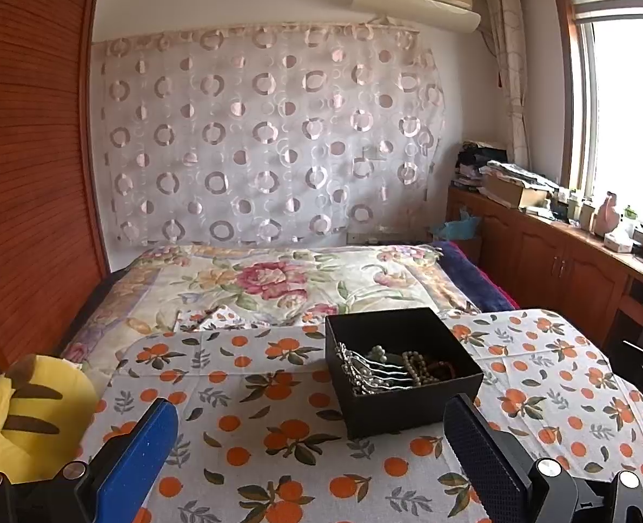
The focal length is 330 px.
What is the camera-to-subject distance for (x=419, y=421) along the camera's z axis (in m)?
0.27

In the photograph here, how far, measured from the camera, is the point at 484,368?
0.35m

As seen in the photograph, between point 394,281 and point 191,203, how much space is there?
1449 mm

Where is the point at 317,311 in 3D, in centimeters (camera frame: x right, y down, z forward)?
(-1.3, 14.6, 96.9)

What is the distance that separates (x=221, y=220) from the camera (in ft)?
6.92

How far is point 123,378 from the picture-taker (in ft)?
1.05

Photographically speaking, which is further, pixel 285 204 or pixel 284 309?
pixel 285 204

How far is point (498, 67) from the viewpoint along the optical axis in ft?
5.89

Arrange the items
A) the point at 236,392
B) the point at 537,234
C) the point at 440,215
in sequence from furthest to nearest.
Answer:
the point at 440,215 > the point at 537,234 > the point at 236,392

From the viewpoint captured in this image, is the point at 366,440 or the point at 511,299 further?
the point at 511,299

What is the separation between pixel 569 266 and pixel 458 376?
1.39m

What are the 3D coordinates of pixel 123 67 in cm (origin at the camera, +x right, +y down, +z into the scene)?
(-124.7, -131.1, 160.7)

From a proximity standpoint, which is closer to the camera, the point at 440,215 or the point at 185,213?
the point at 185,213

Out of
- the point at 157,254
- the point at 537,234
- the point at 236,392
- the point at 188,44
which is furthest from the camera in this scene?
the point at 188,44

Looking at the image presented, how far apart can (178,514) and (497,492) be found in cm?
23.6

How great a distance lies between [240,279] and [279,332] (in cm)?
82.8

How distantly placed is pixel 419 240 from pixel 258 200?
3.762 ft

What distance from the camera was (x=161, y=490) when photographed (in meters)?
0.20

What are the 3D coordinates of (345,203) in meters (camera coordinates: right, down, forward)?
(0.160, -0.392, 2.215)

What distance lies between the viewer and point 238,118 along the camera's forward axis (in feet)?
6.24

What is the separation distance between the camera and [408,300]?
42.68 inches

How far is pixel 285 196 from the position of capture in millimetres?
2134

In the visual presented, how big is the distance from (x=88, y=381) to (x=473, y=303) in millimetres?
1137
